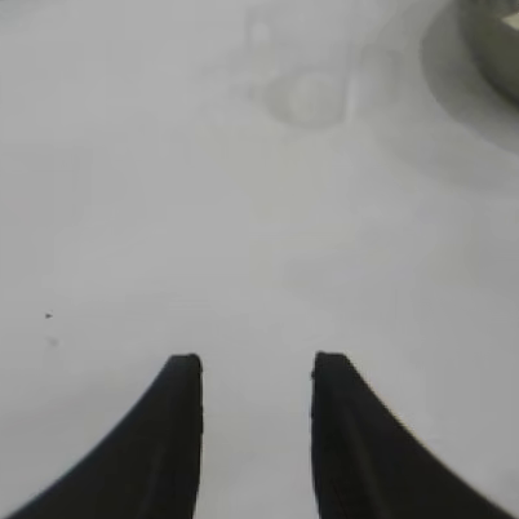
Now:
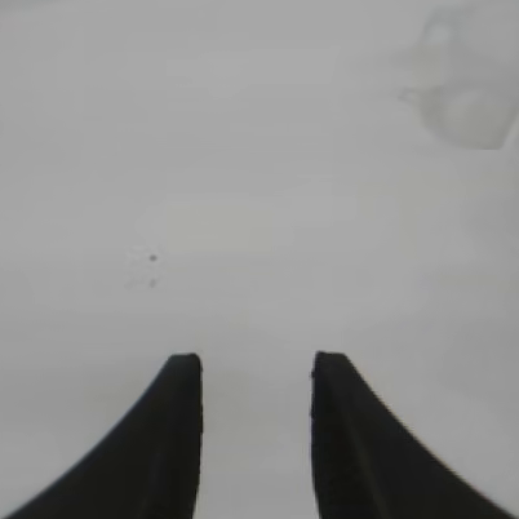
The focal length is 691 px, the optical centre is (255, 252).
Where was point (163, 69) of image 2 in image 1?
[5, 128]
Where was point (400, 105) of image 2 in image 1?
[244, 105]
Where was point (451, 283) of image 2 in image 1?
[333, 258]
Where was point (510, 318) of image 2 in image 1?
[392, 274]
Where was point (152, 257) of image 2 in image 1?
[46, 316]
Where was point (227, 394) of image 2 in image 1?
hidden
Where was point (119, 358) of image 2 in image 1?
[39, 425]
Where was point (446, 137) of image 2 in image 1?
[293, 124]
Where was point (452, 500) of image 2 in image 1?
on the gripper
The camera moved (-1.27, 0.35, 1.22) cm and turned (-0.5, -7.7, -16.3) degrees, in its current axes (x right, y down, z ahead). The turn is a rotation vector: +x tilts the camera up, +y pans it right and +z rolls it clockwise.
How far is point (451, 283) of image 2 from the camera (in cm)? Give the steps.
In image 1: (333, 258)
Lens distortion: small
Without the rotation = (333, 258) rotated by (0.5, 7.7, 16.3) degrees = (424, 288)
Disparity in x = 424 - 451 = -27 px
Pixels from centre = 424 - 255 = 169 px
Depth = (focal length * move right - pixels from centre * move ahead) / disparity = (691 * (-1.27) - 169 * 1.22) / (-27) = (-877.57 - 206.18) / (-27) = -1083.75 / (-27) = 40.1 cm
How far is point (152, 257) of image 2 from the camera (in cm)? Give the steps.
In image 1: (46, 316)
Lens distortion: small
Without the rotation = (46, 316) rotated by (0.5, 7.7, 16.3) degrees = (135, 262)
Disparity in x = 135 - 152 = -17 px
Pixels from centre = 135 - 255 = -120 px
Depth = (focal length * move right - pixels from centre * move ahead) / disparity = (691 * (-1.27) - (-120) * 1.22) / (-17) = (-877.57 - (-146.4)) / (-17) = -731.17 / (-17) = 43.0 cm
